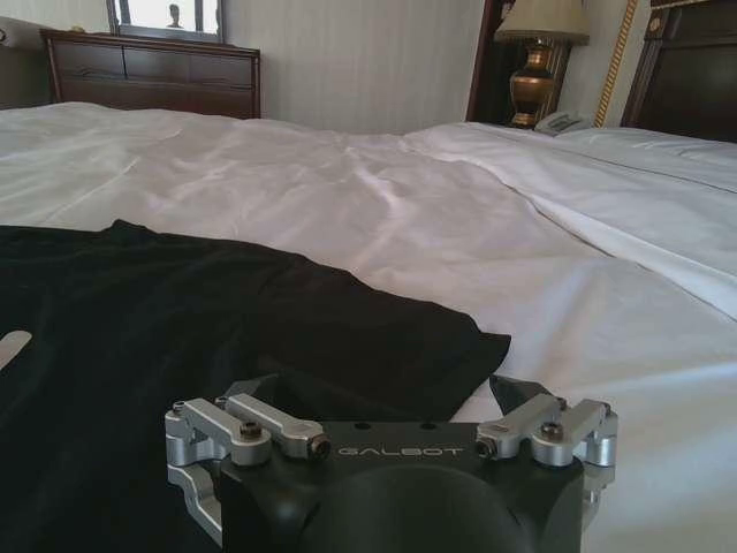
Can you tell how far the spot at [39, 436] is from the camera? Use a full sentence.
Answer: From where the picture was taken, the spot at [39, 436] is about 0.20 metres away.
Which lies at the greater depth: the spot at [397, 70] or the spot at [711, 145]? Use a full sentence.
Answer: Given the spot at [397, 70] and the spot at [711, 145], the farther one from the lens is the spot at [397, 70].
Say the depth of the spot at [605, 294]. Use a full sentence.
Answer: The spot at [605, 294] is at a depth of 0.38 metres.
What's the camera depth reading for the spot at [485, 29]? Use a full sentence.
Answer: Seen from the camera, the spot at [485, 29] lies at a depth of 2.96 metres.
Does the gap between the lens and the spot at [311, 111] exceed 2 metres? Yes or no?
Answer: Yes
